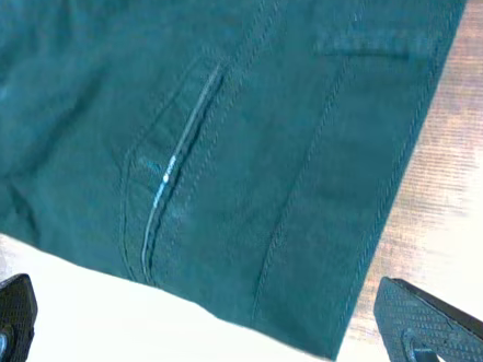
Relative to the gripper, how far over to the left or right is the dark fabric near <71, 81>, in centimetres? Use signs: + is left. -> 8.6
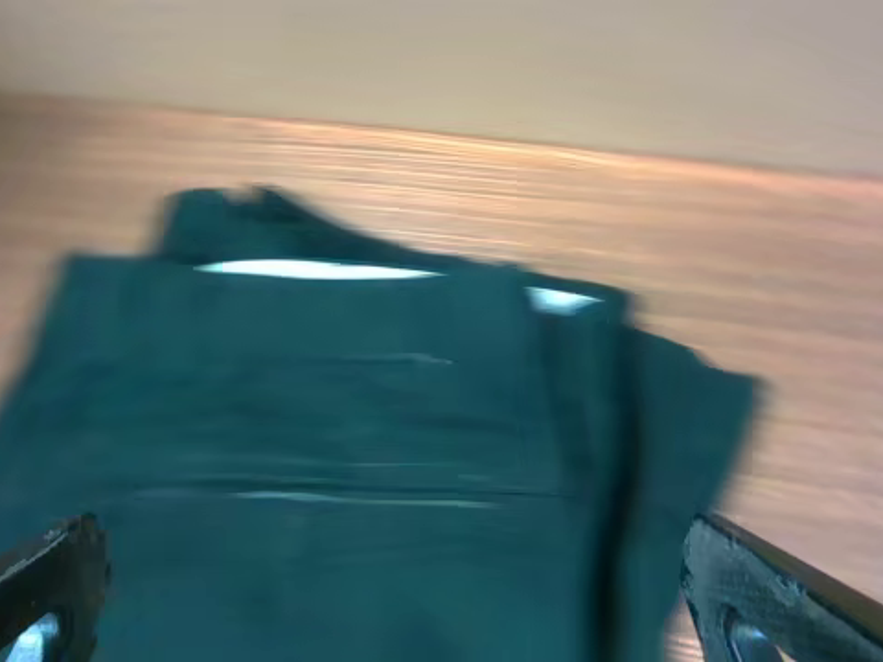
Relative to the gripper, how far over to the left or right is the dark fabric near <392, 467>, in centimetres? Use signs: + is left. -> 0.3
